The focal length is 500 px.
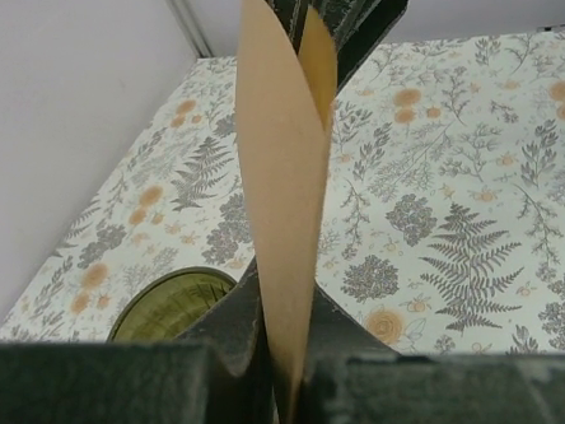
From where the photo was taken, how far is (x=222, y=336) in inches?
3.24

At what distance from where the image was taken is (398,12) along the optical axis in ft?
0.535

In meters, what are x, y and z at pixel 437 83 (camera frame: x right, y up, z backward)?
(0.223, 0.186, -0.711)

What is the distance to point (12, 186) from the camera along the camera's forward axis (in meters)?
0.713

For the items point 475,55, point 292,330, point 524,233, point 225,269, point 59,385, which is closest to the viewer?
point 59,385

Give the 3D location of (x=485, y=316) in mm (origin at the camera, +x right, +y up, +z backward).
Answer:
(193, -99, -475)

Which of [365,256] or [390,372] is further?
[365,256]

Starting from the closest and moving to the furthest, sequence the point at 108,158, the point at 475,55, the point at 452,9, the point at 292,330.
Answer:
the point at 292,330 < the point at 475,55 < the point at 452,9 < the point at 108,158

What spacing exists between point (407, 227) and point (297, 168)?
50.4cm

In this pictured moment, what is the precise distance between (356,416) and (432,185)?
1.945 ft

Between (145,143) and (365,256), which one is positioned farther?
(145,143)

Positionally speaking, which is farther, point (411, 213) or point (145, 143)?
point (145, 143)

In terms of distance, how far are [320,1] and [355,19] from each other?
11 mm

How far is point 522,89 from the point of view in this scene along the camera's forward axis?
2.115 feet

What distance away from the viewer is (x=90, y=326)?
641 millimetres

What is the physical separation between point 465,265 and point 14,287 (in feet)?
2.029

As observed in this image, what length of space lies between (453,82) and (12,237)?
67.2 cm

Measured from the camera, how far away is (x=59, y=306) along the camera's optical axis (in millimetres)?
685

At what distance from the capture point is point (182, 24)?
992mm

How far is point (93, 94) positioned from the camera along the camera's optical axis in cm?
82.3

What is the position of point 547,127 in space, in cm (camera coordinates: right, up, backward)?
(31.9, 10.1, -59.1)

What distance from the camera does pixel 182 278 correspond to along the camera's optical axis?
0.358 m

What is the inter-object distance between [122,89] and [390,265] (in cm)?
58.8
